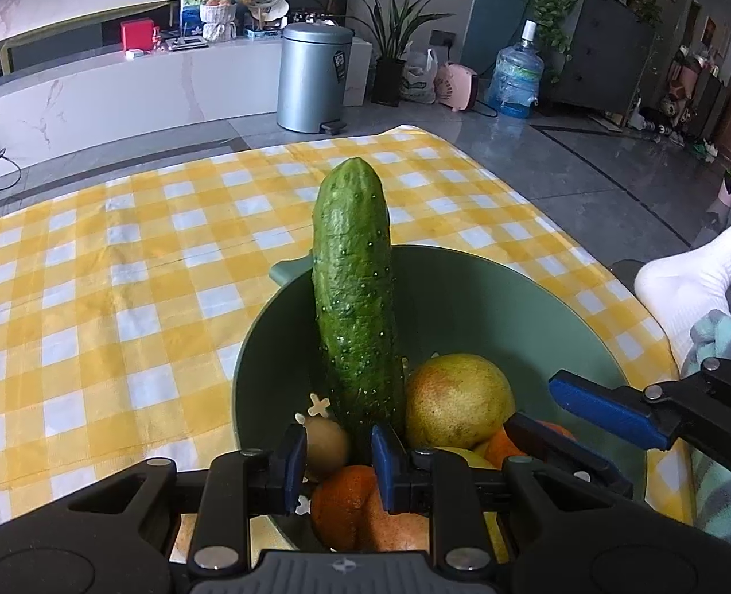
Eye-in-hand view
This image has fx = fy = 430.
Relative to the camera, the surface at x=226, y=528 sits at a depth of 0.06 m.
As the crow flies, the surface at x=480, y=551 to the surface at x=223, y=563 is 0.04 m.
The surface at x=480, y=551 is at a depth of 0.06 m.
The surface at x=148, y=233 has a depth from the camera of 0.34 m.
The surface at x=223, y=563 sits 0.05 m from the camera.
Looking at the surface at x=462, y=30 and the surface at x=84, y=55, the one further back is the surface at x=462, y=30.
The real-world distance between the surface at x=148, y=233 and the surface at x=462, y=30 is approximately 2.36 m.
